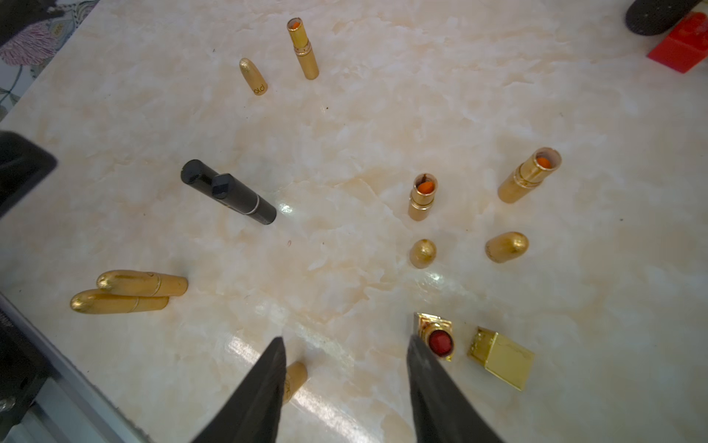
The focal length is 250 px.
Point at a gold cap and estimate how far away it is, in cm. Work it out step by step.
Position in the image: (505, 357)
Opposite edges: (492, 373), (511, 340)
Span in pixels = sqrt((511 - 492)**2 + (373 - 340)**2) = 38 px
Real span ~ 2.2 cm
Distance from the camera = focal length * real span / span in pixels = 250 * 2.2 / 38 = 14.5 cm
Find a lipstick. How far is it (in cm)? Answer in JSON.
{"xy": [232, 192], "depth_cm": 18.9}
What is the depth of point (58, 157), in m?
0.341
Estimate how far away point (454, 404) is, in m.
0.065
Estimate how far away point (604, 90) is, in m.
0.230
